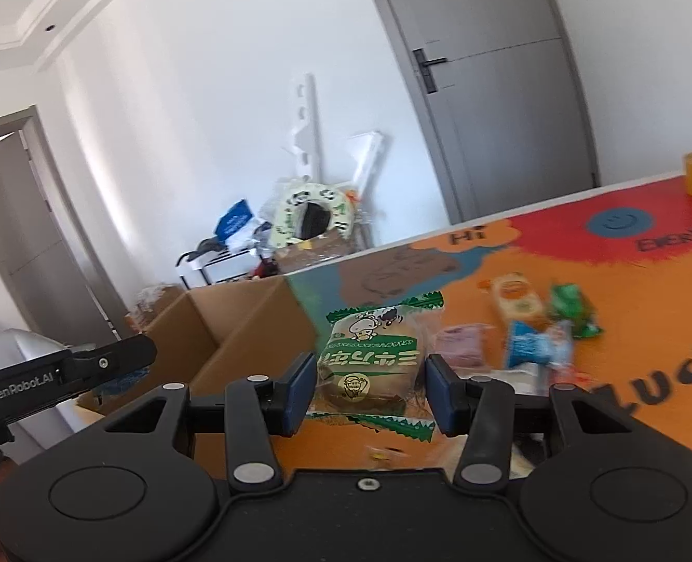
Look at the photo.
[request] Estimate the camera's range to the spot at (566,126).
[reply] 159 cm.
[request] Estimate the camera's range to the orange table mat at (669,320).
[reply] 24 cm.
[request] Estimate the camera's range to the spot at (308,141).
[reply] 182 cm.
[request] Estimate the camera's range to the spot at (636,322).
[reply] 26 cm.
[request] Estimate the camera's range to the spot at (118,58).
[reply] 183 cm.
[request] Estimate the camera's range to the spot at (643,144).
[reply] 105 cm.
